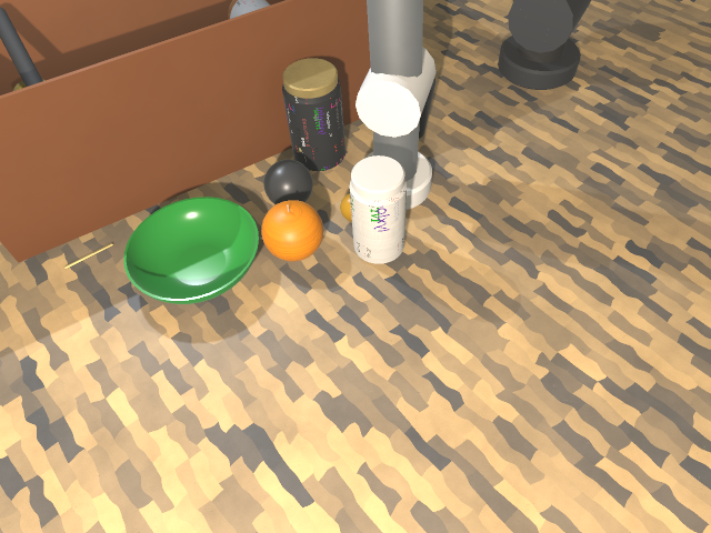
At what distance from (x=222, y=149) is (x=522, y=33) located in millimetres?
495

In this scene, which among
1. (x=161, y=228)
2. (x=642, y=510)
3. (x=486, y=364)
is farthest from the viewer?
(x=161, y=228)

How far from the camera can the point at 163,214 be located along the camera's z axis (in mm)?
734

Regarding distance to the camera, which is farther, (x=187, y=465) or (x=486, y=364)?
(x=486, y=364)

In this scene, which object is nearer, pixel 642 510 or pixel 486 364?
pixel 642 510

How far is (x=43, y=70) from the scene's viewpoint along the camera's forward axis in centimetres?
96.8

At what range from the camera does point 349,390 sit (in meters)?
0.610

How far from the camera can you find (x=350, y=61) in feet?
2.635

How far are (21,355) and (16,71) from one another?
556mm

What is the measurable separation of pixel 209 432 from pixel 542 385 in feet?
1.182

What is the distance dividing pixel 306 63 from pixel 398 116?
179mm

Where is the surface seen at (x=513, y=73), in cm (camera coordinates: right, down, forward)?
(26.0, -31.6, 91.4)

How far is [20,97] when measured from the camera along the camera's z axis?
602 mm

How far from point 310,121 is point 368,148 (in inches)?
5.22

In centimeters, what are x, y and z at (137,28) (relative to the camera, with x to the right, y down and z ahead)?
(-39.3, -42.9, 100.2)

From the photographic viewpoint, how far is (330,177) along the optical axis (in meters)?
0.814

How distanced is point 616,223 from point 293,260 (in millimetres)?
427

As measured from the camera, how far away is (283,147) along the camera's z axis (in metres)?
0.847

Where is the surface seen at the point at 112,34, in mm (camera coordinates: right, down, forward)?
(-430, -411, 988)

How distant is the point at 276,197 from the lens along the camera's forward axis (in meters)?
0.739

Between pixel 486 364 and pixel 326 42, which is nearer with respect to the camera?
pixel 486 364

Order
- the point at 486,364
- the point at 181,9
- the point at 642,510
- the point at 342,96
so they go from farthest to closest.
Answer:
1. the point at 181,9
2. the point at 342,96
3. the point at 486,364
4. the point at 642,510

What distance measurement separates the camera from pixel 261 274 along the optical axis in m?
0.711
